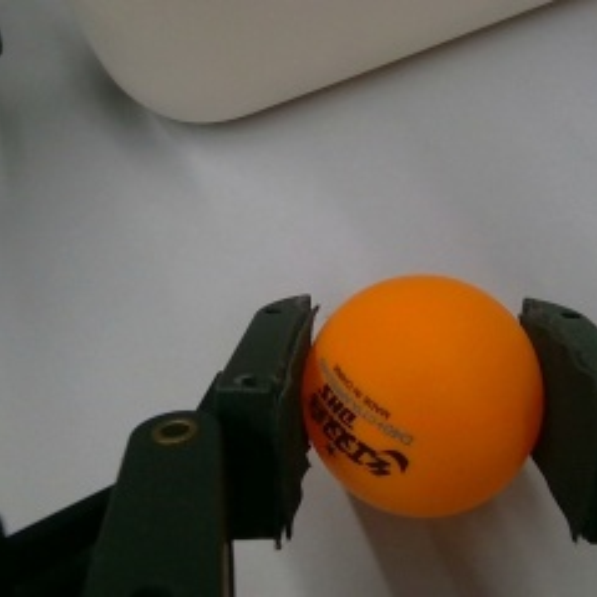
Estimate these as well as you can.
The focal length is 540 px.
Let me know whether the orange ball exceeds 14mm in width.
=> yes
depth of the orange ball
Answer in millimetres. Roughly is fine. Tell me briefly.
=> About 64mm.
